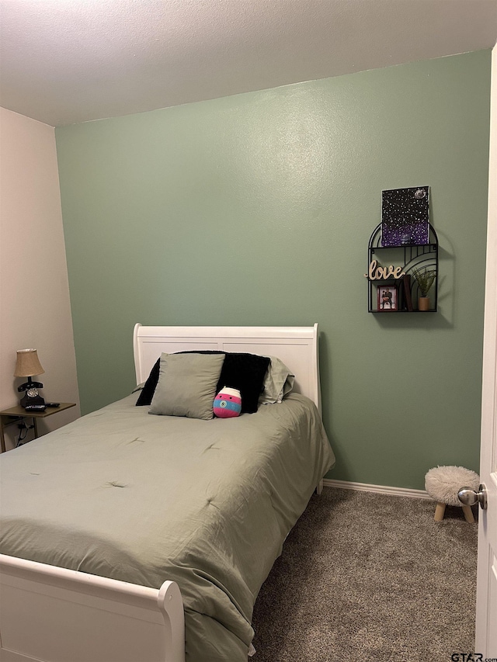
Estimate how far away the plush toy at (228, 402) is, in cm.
273.2
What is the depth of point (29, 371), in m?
3.31
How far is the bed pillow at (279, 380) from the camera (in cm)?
299.0
